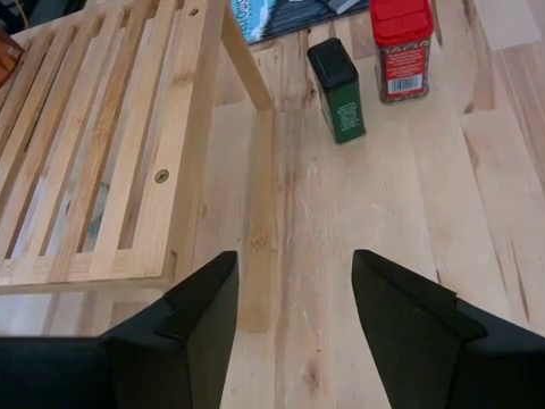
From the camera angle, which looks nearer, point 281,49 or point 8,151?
point 8,151

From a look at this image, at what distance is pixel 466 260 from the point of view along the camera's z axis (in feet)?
1.009

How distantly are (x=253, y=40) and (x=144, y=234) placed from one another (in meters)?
0.398

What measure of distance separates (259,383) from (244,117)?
0.298 meters

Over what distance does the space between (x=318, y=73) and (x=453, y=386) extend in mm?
309

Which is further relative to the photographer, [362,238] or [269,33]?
[269,33]

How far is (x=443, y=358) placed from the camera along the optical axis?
0.207 ft

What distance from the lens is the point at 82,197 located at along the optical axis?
22.4cm

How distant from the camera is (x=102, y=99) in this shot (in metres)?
0.257

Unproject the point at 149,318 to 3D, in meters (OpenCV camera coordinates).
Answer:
(-0.022, 0.021, 0.066)

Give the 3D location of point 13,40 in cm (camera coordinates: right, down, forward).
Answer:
(-23.0, -14.6, 31.3)

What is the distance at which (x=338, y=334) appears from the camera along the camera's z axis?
12.10 inches

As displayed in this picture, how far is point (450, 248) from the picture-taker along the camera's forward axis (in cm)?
31.5

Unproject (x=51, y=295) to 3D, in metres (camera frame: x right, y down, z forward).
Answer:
(-0.257, 0.106, 0.411)

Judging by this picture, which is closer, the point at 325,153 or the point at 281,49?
the point at 325,153

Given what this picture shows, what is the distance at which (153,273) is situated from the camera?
182 millimetres

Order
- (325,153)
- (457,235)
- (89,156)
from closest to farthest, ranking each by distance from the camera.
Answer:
(89,156) < (457,235) < (325,153)

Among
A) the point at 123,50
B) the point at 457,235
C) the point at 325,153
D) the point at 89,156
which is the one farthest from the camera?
the point at 325,153

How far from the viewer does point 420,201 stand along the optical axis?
13.46 inches

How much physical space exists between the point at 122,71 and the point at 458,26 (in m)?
0.374

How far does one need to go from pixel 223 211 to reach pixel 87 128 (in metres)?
0.172

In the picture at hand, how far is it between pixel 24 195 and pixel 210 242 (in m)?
0.183

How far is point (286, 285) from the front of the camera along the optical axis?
34.0 centimetres
